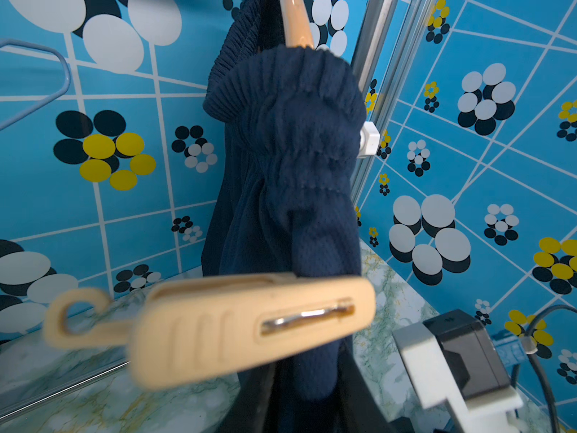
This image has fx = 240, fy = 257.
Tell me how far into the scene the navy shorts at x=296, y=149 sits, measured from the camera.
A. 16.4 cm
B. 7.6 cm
B

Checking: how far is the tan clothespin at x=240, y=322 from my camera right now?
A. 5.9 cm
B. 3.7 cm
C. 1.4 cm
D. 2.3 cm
A

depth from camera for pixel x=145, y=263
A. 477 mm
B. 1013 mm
A

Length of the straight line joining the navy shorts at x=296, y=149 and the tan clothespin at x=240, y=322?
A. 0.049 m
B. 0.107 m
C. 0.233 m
A

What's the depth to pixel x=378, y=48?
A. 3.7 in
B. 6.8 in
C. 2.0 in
B

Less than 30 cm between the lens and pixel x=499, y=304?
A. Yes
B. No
B

